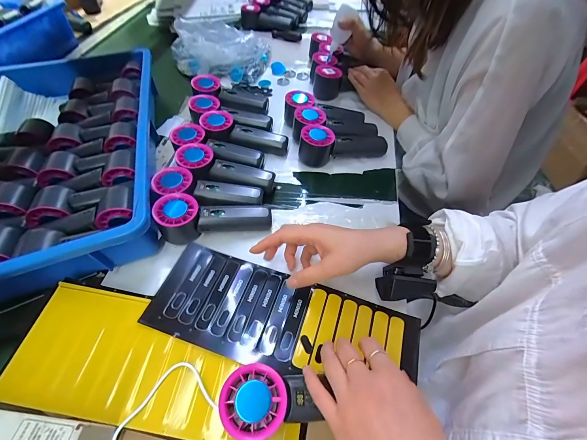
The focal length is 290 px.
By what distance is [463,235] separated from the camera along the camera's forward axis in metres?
0.322

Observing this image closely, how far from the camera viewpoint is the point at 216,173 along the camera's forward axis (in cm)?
47.9

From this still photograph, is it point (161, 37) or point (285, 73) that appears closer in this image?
point (285, 73)

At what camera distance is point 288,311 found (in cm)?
34.2

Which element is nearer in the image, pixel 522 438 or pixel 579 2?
pixel 522 438

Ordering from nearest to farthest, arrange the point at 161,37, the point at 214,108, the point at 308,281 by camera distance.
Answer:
the point at 308,281 < the point at 214,108 < the point at 161,37

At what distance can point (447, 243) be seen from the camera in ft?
1.127

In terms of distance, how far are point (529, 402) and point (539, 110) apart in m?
0.437

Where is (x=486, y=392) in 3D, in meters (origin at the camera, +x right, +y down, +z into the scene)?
(0.157, 0.141, 0.235)

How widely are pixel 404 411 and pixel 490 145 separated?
1.358 ft

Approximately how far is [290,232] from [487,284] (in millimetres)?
240

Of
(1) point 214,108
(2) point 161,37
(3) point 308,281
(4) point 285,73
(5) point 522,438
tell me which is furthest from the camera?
(2) point 161,37

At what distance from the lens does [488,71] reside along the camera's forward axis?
1.245 feet

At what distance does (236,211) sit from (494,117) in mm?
407

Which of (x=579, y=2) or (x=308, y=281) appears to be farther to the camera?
(x=579, y=2)

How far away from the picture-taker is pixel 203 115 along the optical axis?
525mm

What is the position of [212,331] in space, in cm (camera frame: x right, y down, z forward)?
(-9.0, 12.6, 32.2)

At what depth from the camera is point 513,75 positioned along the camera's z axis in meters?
0.393

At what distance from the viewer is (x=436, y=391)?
31.3 centimetres

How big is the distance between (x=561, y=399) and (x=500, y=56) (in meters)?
0.384

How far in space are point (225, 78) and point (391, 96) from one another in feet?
1.234

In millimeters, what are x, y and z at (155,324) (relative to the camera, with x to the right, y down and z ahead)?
(-156, 118, 324)

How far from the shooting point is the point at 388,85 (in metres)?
0.578
